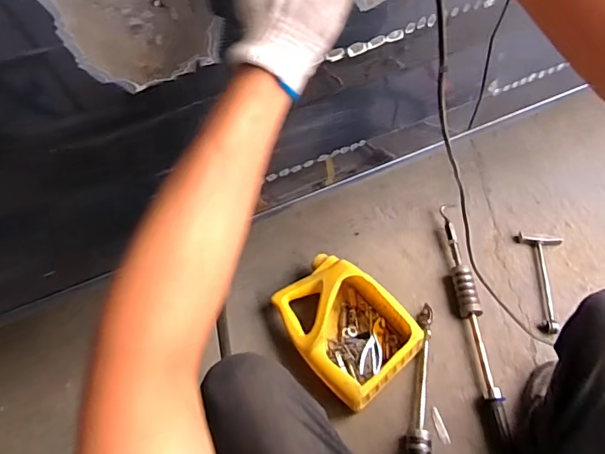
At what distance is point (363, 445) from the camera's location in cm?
92.8

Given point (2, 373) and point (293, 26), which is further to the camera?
point (2, 373)

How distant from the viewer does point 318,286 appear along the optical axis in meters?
1.028

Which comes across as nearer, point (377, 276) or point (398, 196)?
point (377, 276)

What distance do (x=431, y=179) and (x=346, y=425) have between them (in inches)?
25.12

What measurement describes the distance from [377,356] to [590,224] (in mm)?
619

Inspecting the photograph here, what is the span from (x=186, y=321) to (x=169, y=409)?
0.052 m

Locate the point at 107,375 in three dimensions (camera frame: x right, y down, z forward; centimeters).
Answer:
(-11.8, 8.9, 30.3)

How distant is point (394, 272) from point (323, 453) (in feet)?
1.961

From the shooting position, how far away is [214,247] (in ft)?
1.070

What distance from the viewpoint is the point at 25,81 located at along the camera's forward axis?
3.595ft

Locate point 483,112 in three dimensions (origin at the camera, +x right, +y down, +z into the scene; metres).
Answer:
(0.303, -0.191, 0.745)

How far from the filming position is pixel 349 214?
3.915 feet

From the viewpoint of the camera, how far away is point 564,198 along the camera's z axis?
1.159 metres

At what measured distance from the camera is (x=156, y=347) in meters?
0.306

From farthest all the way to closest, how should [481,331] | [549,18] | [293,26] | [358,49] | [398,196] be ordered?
[398,196] → [481,331] → [358,49] → [293,26] → [549,18]

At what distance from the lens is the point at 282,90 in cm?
32.2

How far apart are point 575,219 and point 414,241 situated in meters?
0.411

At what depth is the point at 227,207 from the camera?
0.324 metres

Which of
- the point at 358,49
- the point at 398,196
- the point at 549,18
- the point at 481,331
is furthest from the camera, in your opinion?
the point at 398,196

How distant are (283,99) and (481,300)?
845mm

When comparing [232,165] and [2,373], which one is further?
[2,373]

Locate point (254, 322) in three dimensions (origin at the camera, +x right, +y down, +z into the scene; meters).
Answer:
(-0.104, 0.211, 1.079)
